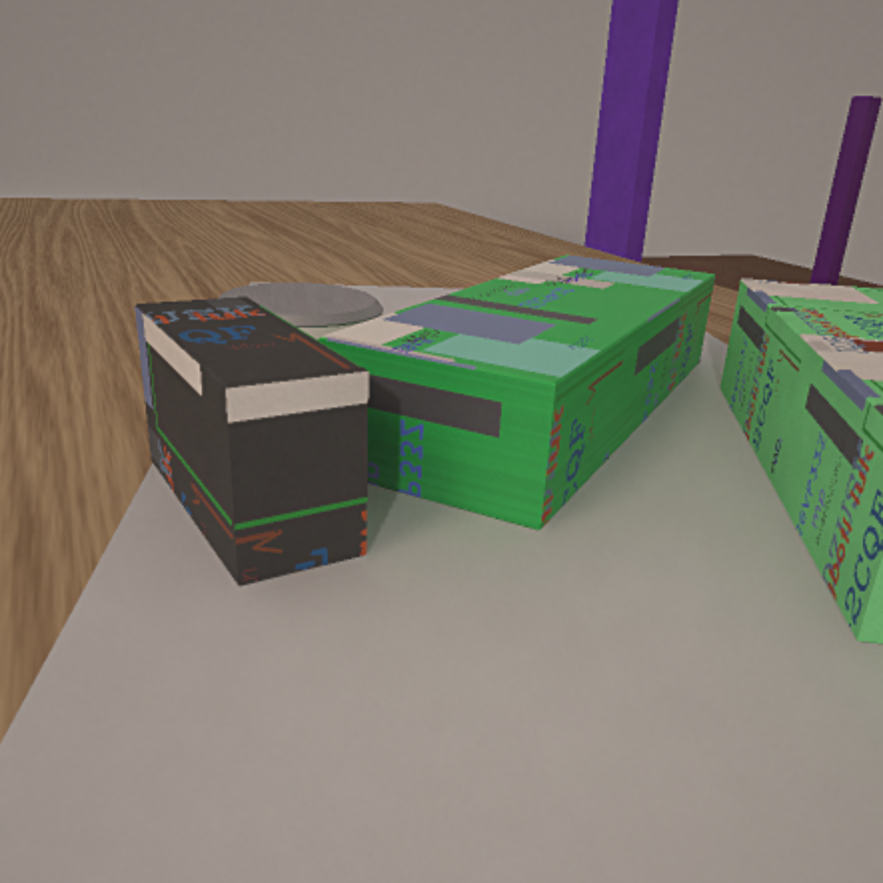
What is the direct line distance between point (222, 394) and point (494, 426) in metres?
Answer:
0.091 m
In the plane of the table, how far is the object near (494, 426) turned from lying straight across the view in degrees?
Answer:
62 deg
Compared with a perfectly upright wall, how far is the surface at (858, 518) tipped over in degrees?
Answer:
0 deg
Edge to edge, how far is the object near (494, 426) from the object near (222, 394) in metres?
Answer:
0.013 m
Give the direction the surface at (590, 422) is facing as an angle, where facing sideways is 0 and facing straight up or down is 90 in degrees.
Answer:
0 deg
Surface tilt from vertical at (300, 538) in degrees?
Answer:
0 deg
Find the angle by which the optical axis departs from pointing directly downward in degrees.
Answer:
68 deg
